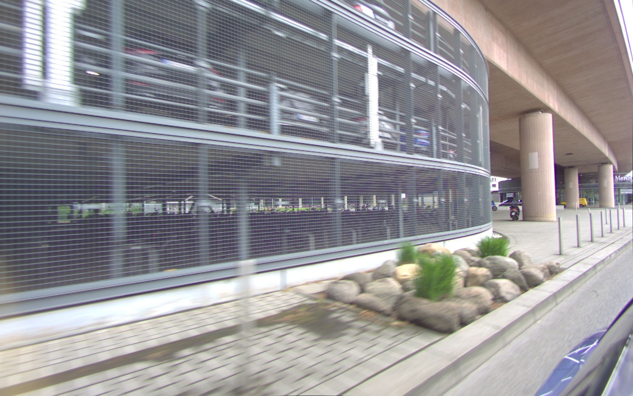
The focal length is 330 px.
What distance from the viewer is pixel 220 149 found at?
4910 mm

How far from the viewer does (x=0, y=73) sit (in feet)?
10.3

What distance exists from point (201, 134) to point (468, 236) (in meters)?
7.86

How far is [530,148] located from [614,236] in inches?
538

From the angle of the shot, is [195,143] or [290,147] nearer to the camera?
[195,143]

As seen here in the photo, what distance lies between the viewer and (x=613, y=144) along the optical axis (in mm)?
51829

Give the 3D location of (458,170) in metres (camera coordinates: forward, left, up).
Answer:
(9.35, -4.17, 0.65)

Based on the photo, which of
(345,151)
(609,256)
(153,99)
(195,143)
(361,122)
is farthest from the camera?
(609,256)

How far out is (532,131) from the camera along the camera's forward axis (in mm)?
23063

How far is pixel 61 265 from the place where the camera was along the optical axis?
28.2 ft

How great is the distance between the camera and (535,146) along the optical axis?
22.9m

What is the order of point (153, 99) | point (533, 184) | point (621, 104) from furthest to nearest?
point (621, 104)
point (533, 184)
point (153, 99)

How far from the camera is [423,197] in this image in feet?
25.2

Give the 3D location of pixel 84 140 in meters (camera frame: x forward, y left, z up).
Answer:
(3.97, 2.77, 0.63)

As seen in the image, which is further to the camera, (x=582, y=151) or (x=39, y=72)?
(x=582, y=151)

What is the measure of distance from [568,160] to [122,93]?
69974 mm

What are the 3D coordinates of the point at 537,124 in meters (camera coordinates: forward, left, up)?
(22.87, -15.72, 4.66)

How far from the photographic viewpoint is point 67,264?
8705 mm

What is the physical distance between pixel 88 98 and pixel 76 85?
150 mm

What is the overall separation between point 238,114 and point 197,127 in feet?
3.00

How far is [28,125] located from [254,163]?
308 cm

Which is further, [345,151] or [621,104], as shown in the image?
[621,104]

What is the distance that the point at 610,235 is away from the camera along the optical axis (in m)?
11.7
